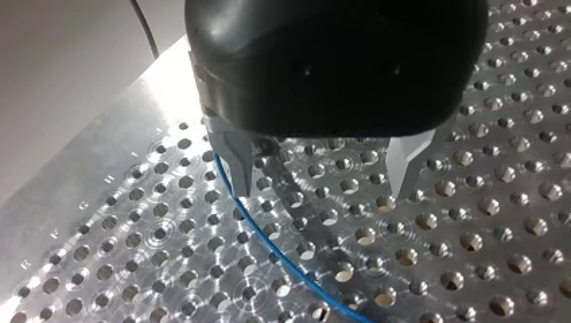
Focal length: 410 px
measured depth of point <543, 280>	0.164 m.
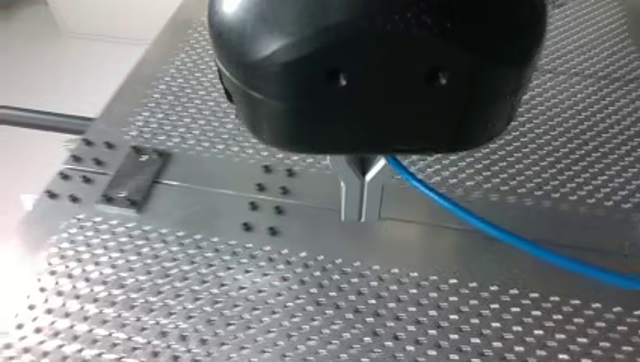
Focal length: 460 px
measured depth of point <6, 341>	0.435 m.
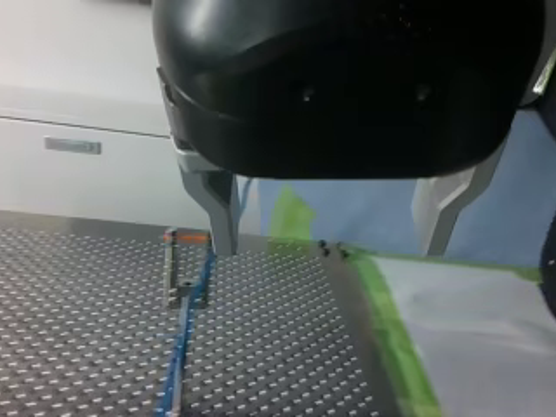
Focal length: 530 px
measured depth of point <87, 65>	1.291 m.
